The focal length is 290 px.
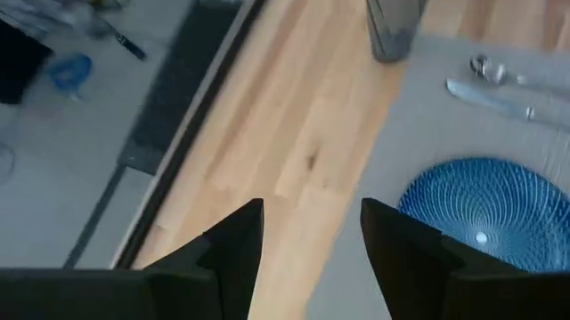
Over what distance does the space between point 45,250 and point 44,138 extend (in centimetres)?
71.7

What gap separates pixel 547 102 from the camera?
41.2 centimetres

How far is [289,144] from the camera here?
50.0 centimetres

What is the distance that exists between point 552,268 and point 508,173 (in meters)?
0.126

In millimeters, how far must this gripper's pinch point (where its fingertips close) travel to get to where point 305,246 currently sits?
353

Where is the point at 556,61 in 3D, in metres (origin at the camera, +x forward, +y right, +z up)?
(0.424, 0.399, 0.150)

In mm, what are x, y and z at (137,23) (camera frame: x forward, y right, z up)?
(1887, -990, 920)

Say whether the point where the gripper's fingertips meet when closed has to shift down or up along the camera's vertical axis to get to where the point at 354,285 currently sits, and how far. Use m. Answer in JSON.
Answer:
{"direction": "down", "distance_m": 0.158}

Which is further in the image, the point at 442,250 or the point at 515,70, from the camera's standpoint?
the point at 515,70

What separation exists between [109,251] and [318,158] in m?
1.438

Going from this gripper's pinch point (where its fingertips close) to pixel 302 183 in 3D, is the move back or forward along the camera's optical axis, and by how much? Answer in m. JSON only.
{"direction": "forward", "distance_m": 0.364}

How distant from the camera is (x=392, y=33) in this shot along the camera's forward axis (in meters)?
0.438

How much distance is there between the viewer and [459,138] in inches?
16.93

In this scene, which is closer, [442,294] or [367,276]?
[442,294]

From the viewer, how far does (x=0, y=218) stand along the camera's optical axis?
5.587 feet

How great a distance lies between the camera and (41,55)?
6.424ft

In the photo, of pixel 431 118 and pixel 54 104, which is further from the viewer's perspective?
pixel 54 104

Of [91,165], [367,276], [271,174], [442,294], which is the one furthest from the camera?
[91,165]

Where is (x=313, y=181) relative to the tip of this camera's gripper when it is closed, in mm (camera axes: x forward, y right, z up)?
(361, 31, -12)

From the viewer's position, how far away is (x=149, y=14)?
6.166ft

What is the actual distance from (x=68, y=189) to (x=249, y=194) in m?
1.656

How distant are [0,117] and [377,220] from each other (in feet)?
8.999

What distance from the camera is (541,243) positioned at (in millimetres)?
368

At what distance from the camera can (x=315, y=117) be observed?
50.1cm

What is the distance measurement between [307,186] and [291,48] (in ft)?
0.899

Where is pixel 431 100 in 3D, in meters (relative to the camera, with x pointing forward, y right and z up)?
(0.458, 0.230, 0.100)

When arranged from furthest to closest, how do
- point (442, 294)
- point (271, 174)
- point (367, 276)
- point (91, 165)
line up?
point (91, 165), point (271, 174), point (367, 276), point (442, 294)
